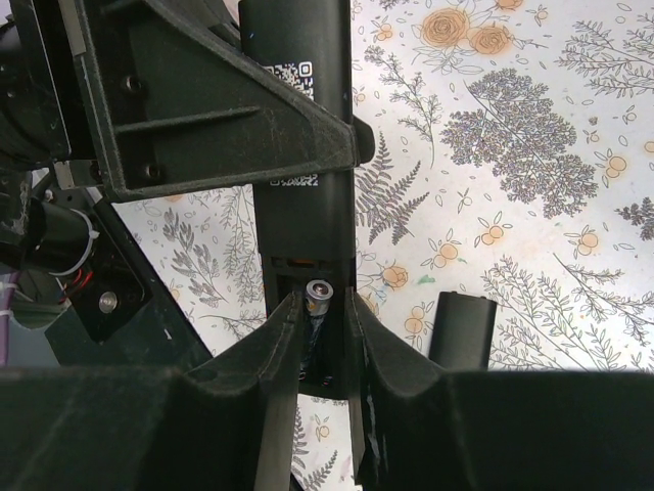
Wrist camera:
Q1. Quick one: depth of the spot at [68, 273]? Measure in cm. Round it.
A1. 38 cm.

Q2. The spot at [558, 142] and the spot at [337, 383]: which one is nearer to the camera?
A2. The spot at [337, 383].

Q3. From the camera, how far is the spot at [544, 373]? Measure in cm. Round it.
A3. 3 cm.

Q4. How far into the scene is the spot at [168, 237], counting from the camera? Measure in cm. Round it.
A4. 37 cm.

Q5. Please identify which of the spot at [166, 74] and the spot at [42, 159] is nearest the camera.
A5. The spot at [166, 74].

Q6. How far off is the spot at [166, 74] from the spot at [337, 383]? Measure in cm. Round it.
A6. 13 cm.

